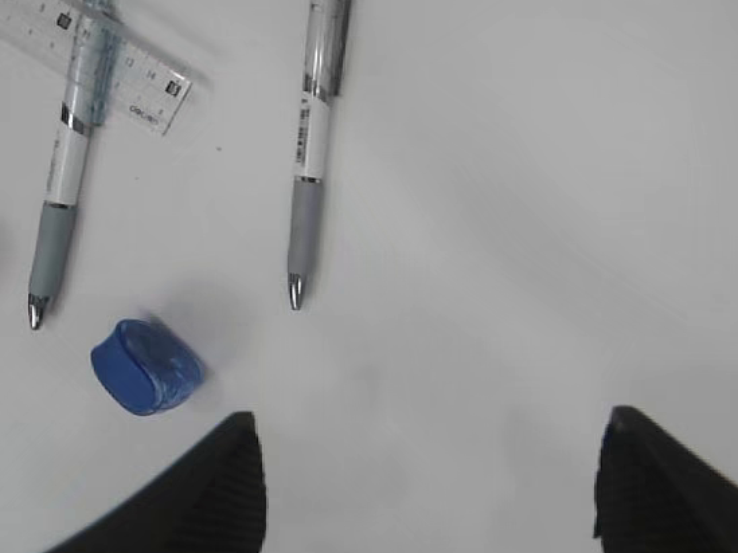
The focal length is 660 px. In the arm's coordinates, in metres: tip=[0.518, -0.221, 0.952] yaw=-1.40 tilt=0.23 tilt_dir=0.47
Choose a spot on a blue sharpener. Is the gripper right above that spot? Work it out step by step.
Blue sharpener: at (145, 368)
Going straight down, the gripper lands at: (445, 272)
Error right in the picture ≈ -0.114 m
Error up in the picture ≈ -0.033 m
Picture right, in the arm's axes = (cos(yaw), sin(yaw)) = (cos(-1.40), sin(-1.40)) = (0.170, -0.985)
Picture up, in the arm's axes = (-sin(yaw), cos(yaw)) = (0.985, 0.170)
Move = error right × picture right + error up × picture up = -0.114 × (0.170, -0.985) + (-0.033) × (0.985, 0.170) = (-0.052, 0.107) m
Target = tip + move = (0.518, -0.221) + (-0.052, 0.107) = (0.466, -0.114) m
Length of the move = √((-0.052)² + 0.107²) = 0.119 m
Lined up (within 0.02 m)? 0.119 ≥ 0.02, so no
